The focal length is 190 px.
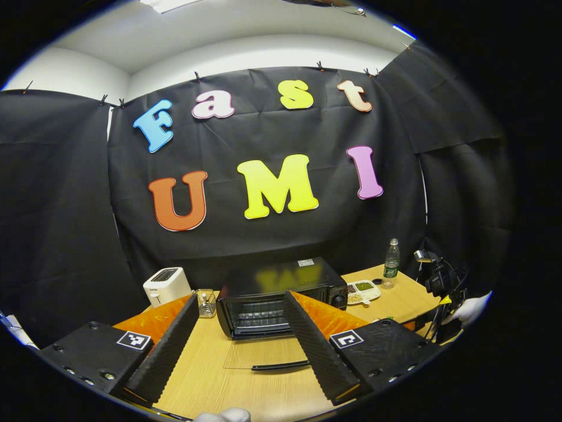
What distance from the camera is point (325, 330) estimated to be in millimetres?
86

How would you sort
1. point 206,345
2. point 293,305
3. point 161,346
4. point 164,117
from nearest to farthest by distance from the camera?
point 161,346 < point 293,305 < point 206,345 < point 164,117

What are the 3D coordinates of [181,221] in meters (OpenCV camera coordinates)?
(-0.424, 0.050, 0.720)

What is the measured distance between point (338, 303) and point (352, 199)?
543 millimetres

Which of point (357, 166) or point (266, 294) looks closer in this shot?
point (266, 294)

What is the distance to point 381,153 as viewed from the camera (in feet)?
2.721

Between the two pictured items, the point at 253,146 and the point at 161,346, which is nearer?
the point at 161,346

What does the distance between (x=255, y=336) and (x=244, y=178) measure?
0.654m

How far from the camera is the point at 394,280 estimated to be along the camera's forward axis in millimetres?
538

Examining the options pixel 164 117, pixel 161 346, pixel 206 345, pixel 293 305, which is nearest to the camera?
pixel 161 346

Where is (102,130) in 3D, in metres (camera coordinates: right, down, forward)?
(-0.893, -0.504, 0.540)

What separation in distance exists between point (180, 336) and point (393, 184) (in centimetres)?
103.6

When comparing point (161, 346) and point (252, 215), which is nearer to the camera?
point (161, 346)

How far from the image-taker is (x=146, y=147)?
2.284 ft

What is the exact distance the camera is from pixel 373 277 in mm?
652

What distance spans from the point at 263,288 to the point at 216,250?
39.9 cm

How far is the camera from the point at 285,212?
77.2cm

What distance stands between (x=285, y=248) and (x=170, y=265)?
533 millimetres

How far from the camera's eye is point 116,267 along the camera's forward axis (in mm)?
572

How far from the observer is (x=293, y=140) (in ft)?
2.613

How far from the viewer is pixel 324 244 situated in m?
0.788

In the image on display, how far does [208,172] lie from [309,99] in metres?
0.667

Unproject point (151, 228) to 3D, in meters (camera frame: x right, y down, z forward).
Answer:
(-0.586, 0.093, 0.699)
